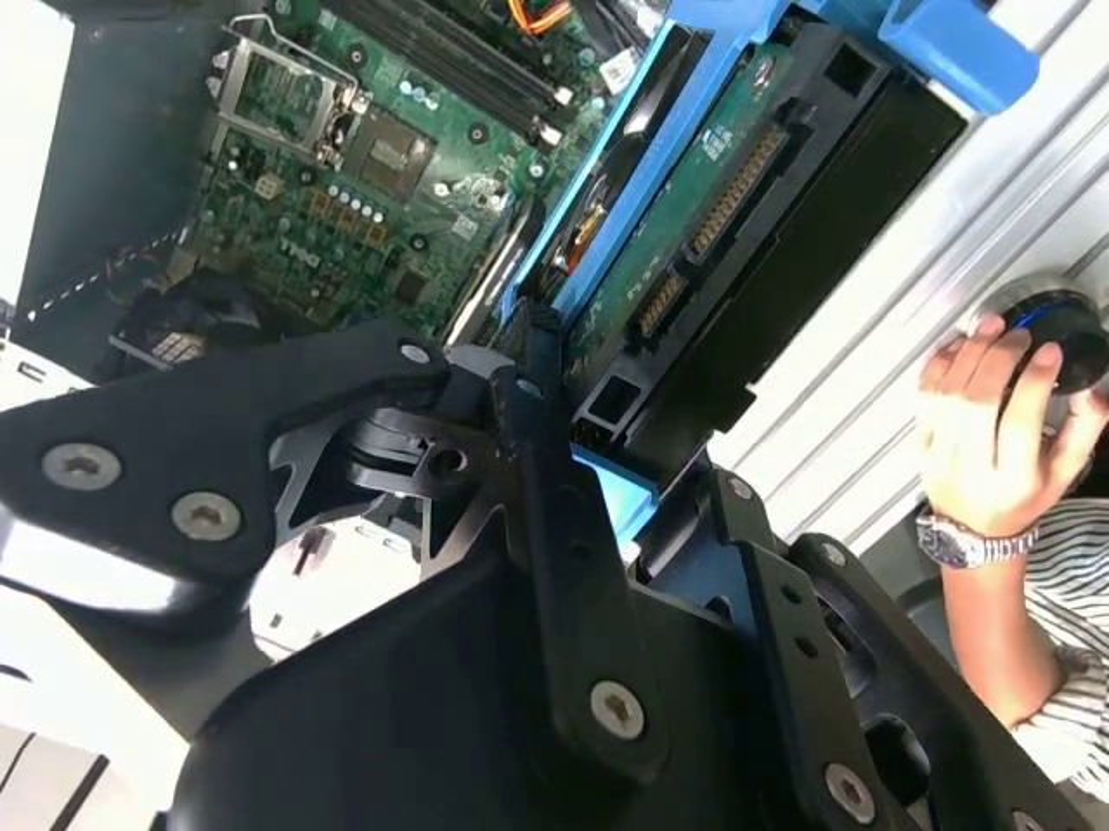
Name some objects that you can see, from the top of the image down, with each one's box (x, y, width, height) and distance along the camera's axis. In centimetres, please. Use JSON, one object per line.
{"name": "green computer motherboard", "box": [187, 0, 426, 336], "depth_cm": 40.2}
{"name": "silver wristwatch", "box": [917, 512, 121, 58], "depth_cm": 48.9}

